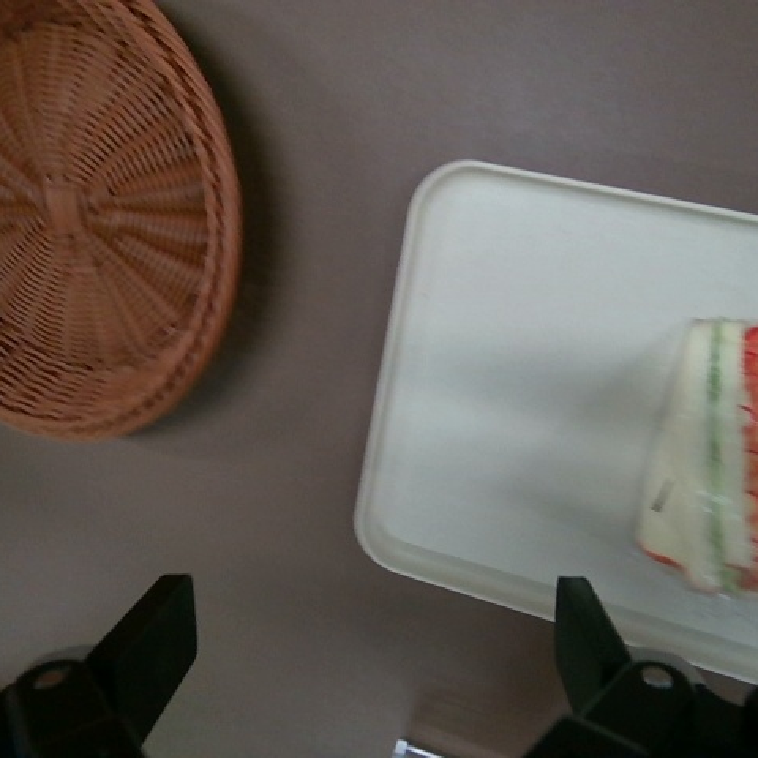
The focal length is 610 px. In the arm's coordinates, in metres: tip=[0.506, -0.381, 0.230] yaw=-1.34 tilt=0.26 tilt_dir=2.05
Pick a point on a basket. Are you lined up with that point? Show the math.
Basket: at (60, 221)
Where the gripper would land: (495, 390)
Gap right in the image ≈ -0.289 m
Gap up in the image ≈ 0.106 m
Image right, in the arm's axes = (cos(yaw), sin(yaw)) = (cos(-1.34), sin(-1.34)) = (0.229, -0.973)
Image up, in the arm's axes = (-sin(yaw), cos(yaw)) = (0.973, 0.229)
Move = gap right × image right + gap up × image up = -0.289 × (0.229, -0.973) + 0.106 × (0.973, 0.229) = (0.037, 0.305) m
New position = tip + move = (0.506, -0.381) + (0.037, 0.305) = (0.543, -0.076) m
Distance to move = √(0.037² + 0.305²) = 0.307 m
Lined up (within 0.02 m)? 0.307 ≥ 0.02, so no
